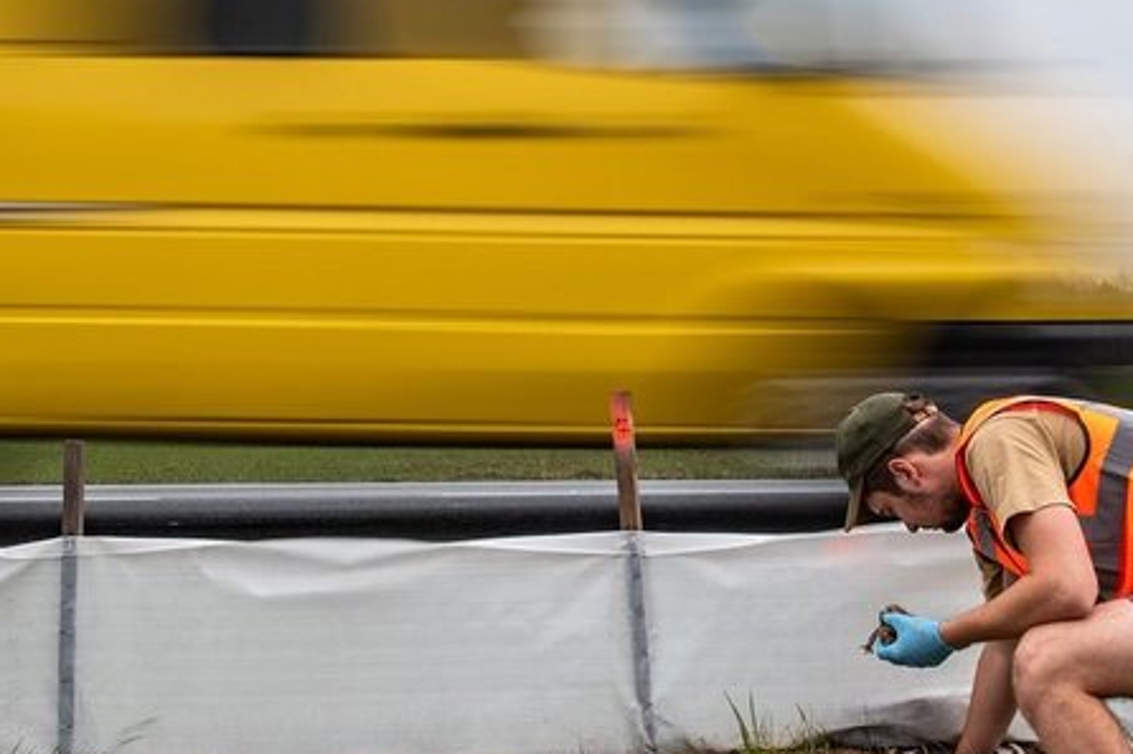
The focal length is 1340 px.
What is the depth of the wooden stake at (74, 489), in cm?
410.9
